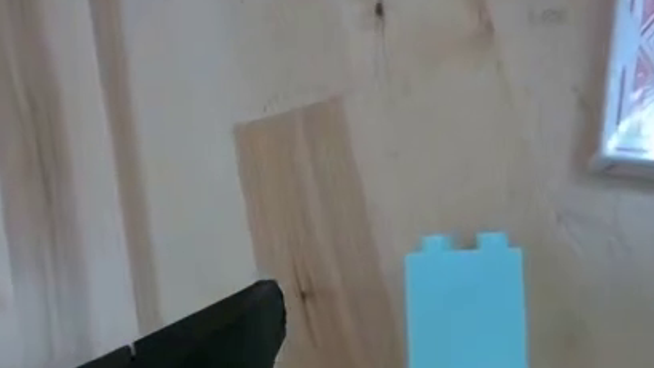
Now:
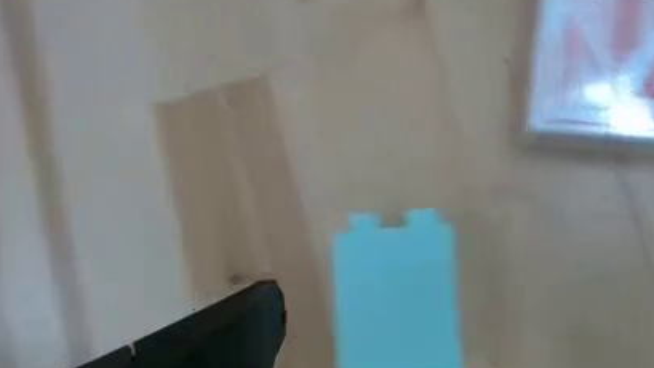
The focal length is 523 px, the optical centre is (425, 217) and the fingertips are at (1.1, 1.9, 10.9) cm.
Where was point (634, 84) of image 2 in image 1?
out of view
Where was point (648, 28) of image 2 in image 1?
out of view
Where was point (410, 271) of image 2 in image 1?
[482, 293]
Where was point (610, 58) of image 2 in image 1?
out of view
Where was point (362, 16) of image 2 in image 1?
[432, 44]
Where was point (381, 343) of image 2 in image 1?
[453, 363]
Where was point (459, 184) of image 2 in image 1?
[529, 209]
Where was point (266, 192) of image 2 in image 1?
[339, 213]
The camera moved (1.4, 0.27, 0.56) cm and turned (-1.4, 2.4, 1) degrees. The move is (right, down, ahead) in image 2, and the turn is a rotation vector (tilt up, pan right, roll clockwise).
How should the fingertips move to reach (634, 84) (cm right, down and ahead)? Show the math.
In image 1: out of view, so can't triangulate
Depth by eye ≈ 13.1 cm
Right of the camera = (x - centre x) * depth / focal length = (634 - 425) * 13.1 / 523 = 5.2 cm
Down from the camera = (y - centre y) * depth / focal length = (84 - 217) * 13.1 / 523 = -3.3 cm
From the fingertips = (right, down, depth) - fingertips = (5.2, -3.3, 13.1) - (1.1, 1.9, 10.9) = (4.1, -5.2, 2.2) cm
Between the fingers? no
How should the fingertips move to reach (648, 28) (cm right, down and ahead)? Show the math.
In image 1: out of view, so can't triangulate
Depth by eye ≈ 13.1 cm
Right of the camera = (x - centre x) * depth / focal length = (648 - 425) * 13.1 / 523 = 5.6 cm
Down from the camera = (y - centre y) * depth / focal length = (28 - 217) * 13.1 / 523 = -4.7 cm
From the fingertips = (right, down, depth) - fingertips = (5.6, -4.7, 13.1) - (1.1, 1.9, 10.9) = (4.5, -6.6, 2.2) cm
Between the fingers? no
